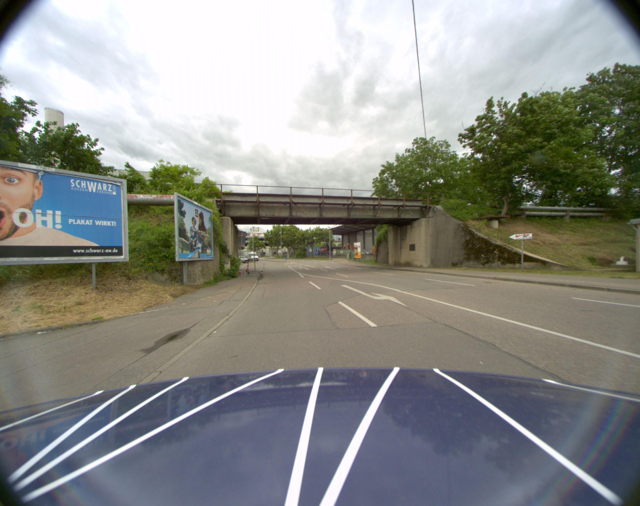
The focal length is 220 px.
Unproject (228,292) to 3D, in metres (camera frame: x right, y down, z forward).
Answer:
(-4.35, 1.74, 10.48)

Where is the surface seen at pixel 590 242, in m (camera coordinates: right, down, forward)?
(20.34, -1.01, 16.97)

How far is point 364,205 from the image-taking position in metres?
19.4

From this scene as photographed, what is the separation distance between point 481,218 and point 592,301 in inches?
497

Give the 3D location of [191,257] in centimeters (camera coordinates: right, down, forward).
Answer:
(-618, 8, 1067)

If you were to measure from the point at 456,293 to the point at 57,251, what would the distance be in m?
13.8

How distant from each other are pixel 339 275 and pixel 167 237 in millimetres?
12339

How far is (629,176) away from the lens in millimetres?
20503

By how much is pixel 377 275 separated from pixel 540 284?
9693mm

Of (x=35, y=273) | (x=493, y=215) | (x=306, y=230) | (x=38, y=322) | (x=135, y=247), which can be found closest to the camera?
(x=38, y=322)

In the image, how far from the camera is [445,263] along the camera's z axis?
18427mm

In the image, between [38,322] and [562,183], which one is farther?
[562,183]

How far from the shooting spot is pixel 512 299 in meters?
7.79

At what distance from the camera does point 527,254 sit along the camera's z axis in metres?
14.7

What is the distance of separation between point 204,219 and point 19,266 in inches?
257

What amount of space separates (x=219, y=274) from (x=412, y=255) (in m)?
16.9

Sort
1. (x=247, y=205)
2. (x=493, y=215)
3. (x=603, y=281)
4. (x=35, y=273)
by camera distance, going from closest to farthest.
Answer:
(x=35, y=273) < (x=603, y=281) < (x=247, y=205) < (x=493, y=215)

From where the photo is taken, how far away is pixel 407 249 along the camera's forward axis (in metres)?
22.2

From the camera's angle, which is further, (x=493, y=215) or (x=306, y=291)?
(x=493, y=215)

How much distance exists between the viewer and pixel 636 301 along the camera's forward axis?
6.57 meters

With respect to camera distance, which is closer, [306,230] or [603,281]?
[603,281]

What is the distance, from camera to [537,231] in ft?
59.5

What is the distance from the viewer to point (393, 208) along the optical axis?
64.7 ft
